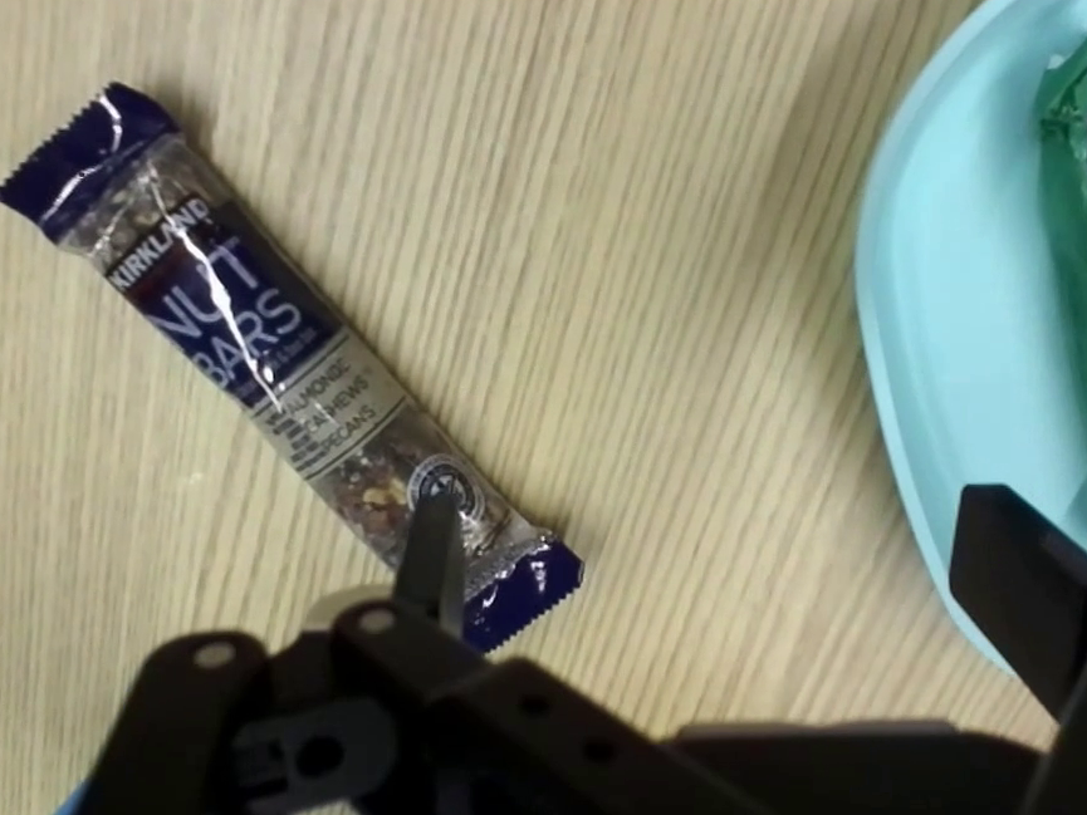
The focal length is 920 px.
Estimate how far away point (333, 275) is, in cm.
23.6
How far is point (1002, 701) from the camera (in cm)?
26.4
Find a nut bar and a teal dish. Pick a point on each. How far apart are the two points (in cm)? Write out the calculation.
Nut bar: at (289, 371), depth ≈ 21.7 cm
Teal dish: at (980, 359), depth ≈ 23.2 cm
Offset in the image plane ≈ 17.0 cm
Depth offset = 23.2 − 21.7 = 1.5 cm
Straight-line distance = √(offset in the image plane² + depth offset²) = √(17.0² + 1.5²) = 17.1 cm
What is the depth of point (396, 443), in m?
0.226
